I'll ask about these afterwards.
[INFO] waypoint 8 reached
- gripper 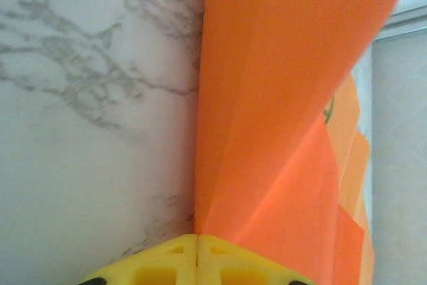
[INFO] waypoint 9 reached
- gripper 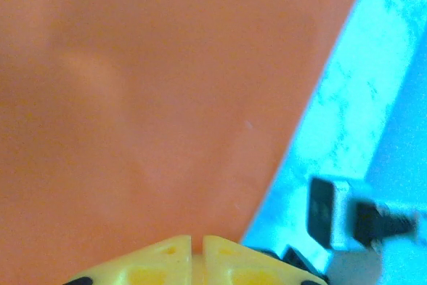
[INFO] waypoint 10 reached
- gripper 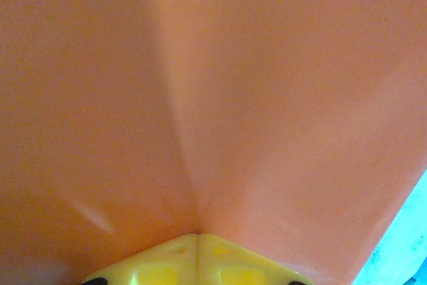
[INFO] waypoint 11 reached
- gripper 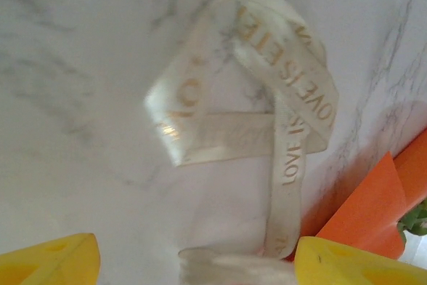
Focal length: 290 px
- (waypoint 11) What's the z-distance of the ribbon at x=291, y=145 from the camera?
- ~7.0 inches.
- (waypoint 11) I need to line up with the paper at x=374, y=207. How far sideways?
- Right 5.9 inches.
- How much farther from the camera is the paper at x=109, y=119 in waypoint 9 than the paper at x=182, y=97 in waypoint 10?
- 2.2 inches.
